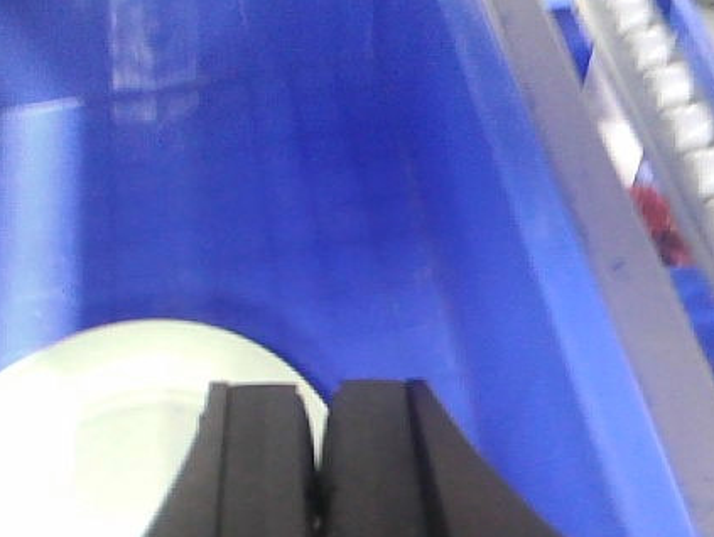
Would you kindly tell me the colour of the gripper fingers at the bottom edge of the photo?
Dark grey or black
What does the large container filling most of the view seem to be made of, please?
It seems to be made of smooth, slightly shiny plastic.
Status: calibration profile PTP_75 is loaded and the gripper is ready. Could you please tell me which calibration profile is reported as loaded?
The loaded calibration profile is PTP_75.
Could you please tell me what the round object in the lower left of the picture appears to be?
A pale plate or shallow dish
Find the difference in distance from the camera, the spot at 238,31 versus the deep blue bin near 454,174.
13.0 centimetres
Depth-wise, which is further back, the point near 68,478 or the spot at 117,68?
the spot at 117,68
Which is farther from the spot the photo was taken from, the spot at 478,191 or the spot at 432,216?
the spot at 432,216
